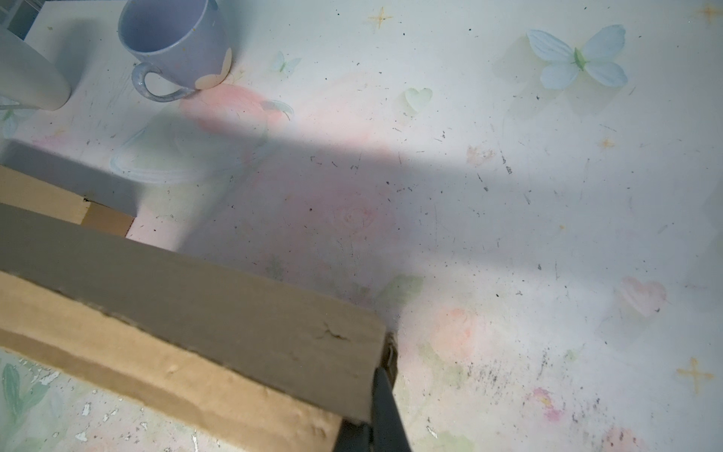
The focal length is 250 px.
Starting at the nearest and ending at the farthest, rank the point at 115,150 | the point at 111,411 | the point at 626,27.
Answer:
the point at 111,411 → the point at 626,27 → the point at 115,150

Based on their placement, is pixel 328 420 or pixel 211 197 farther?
pixel 211 197

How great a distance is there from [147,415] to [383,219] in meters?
0.326

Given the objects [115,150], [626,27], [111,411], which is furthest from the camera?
[115,150]

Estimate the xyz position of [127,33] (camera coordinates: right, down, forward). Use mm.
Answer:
(-295, -233, 313)

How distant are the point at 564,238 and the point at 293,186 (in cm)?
30.2

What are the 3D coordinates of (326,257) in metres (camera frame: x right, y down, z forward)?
(-0.046, 0.022, 0.288)

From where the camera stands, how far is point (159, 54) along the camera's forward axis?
0.290 meters

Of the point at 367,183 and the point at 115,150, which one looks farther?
the point at 115,150

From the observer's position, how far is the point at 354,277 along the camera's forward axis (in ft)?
0.912

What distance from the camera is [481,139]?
295mm

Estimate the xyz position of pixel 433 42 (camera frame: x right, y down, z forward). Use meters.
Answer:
(0.086, -0.239, 0.335)

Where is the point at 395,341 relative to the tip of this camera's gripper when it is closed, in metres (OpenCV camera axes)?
(0.029, 0.048, 0.161)

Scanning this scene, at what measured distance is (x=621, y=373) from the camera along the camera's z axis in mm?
226

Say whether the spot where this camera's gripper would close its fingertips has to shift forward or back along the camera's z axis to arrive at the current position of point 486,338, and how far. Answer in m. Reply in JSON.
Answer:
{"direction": "forward", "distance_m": 0.153}

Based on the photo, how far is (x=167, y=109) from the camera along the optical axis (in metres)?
0.373

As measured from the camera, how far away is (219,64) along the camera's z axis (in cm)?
33.9

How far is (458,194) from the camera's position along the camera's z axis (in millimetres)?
284

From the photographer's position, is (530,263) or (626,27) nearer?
(530,263)

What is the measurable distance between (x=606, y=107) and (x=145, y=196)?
574mm

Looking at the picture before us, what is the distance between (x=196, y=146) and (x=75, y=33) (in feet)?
1.167

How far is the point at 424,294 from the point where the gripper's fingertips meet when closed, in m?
0.180

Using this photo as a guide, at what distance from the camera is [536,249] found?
260 mm

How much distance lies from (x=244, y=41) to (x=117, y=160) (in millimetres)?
245

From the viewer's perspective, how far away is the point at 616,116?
280mm

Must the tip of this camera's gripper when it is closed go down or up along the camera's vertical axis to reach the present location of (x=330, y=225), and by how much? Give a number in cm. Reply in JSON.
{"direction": "up", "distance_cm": 6.2}

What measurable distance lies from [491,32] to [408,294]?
329mm
